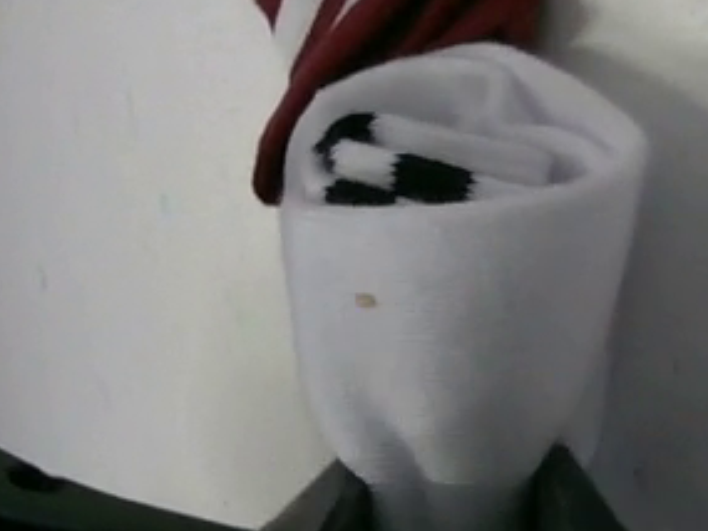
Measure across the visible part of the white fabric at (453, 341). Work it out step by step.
Physical size ≈ 4.2 cm
Edges: (293, 312), (604, 369)
Apparent size = sqrt((604 - 293)^2 + (369 - 312)^2) = 316 px
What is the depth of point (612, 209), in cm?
11.7
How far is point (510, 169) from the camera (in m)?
0.120
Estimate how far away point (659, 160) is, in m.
0.133
